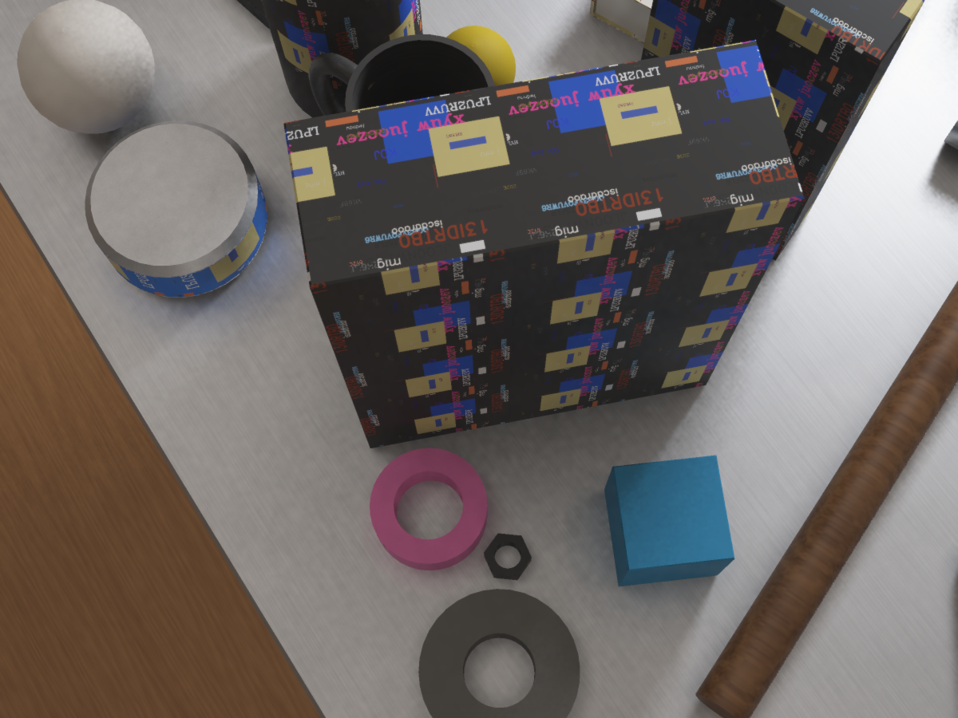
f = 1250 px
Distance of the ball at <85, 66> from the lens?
I'd say 23.7 inches.
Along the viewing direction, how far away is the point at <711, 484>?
It's 21.5 inches away.
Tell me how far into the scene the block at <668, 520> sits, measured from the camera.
The depth is 21.3 inches.
